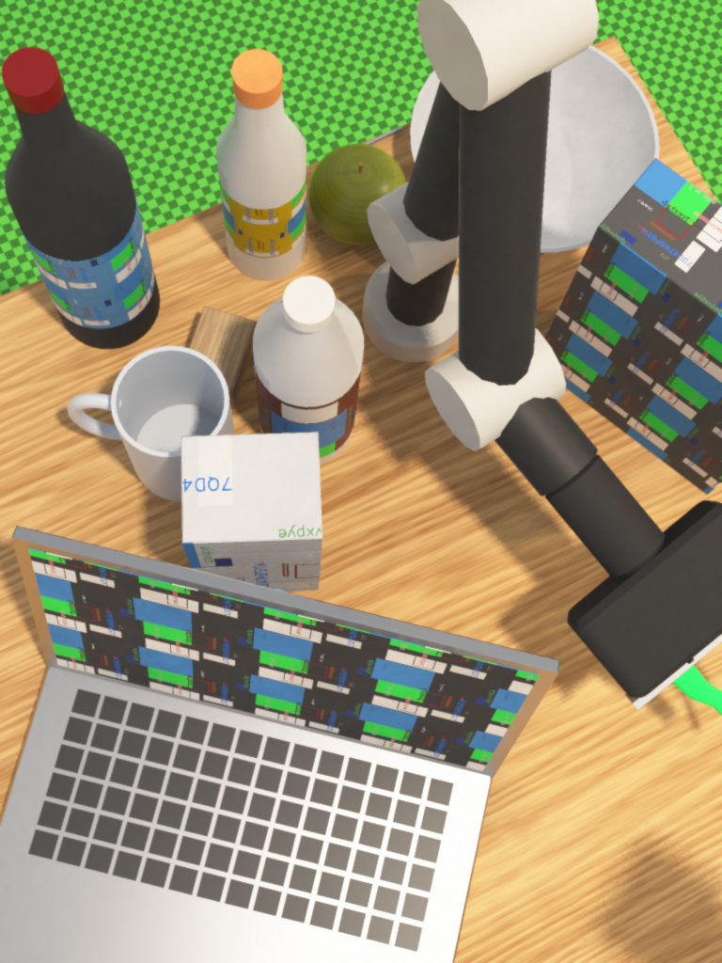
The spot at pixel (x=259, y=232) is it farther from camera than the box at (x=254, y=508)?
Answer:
yes
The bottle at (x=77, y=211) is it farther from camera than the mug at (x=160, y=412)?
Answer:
no
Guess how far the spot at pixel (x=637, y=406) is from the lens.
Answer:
923 mm
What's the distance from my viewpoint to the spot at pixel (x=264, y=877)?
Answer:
862 mm
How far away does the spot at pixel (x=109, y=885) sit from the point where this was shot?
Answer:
858 mm
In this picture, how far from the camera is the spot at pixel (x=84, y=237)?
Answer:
800 mm
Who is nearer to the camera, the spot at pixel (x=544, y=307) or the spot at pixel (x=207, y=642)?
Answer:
the spot at pixel (x=207, y=642)
